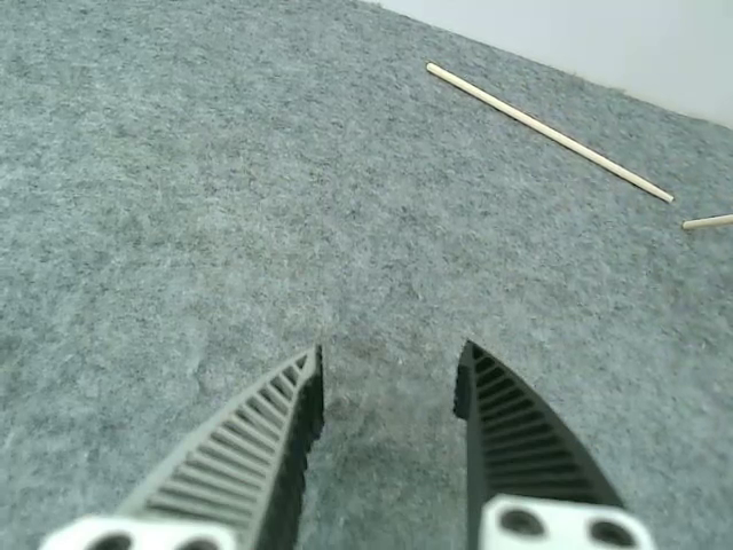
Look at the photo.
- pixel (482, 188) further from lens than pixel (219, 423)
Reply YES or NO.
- YES
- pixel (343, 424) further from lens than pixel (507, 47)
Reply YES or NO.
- NO
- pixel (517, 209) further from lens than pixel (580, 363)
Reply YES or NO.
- YES
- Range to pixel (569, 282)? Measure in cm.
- approx. 28 cm
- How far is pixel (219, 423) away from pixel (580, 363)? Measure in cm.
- approx. 20 cm
